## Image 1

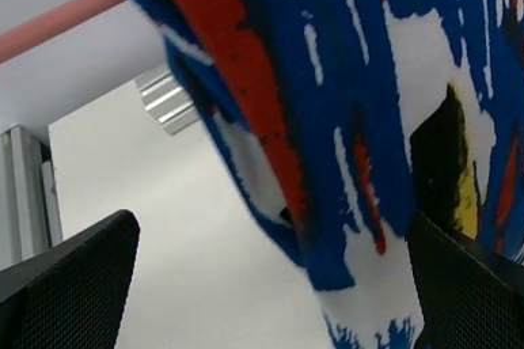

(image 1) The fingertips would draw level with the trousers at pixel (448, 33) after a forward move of 0.039 m.
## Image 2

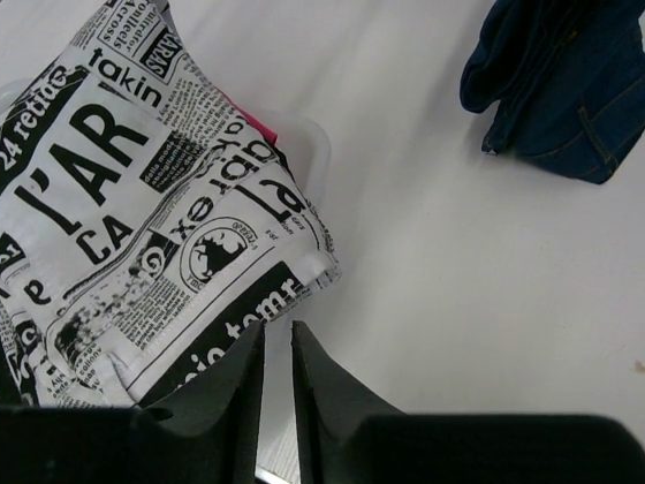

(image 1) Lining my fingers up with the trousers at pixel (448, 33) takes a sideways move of 0.049 m right.
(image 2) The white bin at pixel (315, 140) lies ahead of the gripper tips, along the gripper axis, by 0.230 m.
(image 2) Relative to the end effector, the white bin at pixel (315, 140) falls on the right.
